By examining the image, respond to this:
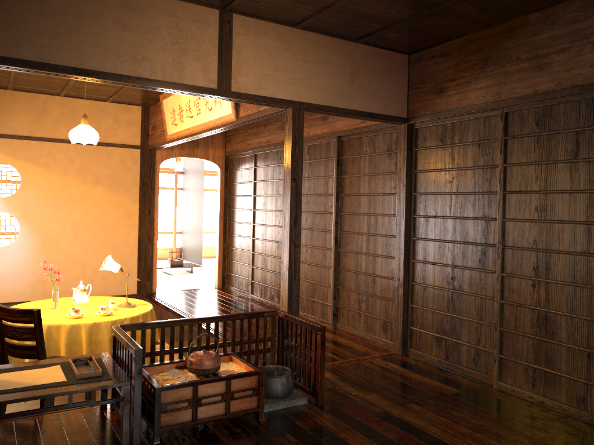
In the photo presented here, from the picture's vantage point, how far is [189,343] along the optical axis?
340cm

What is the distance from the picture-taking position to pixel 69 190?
21.7 feet

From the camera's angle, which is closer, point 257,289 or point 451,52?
point 451,52

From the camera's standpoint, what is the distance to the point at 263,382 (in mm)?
2980

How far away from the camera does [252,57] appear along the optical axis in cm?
366

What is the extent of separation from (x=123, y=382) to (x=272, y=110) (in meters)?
2.33

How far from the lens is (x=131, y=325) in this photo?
3.19 m

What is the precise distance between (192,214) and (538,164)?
28.5ft

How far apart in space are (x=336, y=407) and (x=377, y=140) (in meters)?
2.56

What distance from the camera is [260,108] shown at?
4286 millimetres

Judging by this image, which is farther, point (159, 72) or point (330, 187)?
point (330, 187)

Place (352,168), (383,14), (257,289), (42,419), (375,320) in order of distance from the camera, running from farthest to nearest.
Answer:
(257,289) → (352,168) → (375,320) → (383,14) → (42,419)

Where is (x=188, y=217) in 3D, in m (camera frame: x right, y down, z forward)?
(-2.39, 0.22, 11.35)

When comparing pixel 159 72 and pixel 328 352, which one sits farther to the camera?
pixel 328 352

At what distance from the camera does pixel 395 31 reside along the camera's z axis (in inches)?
153

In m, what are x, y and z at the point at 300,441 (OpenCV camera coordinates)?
(0.02, 1.25, 2.75)

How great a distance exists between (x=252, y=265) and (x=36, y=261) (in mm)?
2706

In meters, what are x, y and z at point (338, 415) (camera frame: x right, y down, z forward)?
(0.25, 1.26, 3.11)

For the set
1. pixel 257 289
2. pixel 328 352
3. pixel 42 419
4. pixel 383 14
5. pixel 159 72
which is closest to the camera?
pixel 42 419

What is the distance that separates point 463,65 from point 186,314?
3959 millimetres

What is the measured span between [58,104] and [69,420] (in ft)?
15.5

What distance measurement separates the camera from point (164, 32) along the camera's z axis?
3.33m

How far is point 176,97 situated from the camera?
586cm
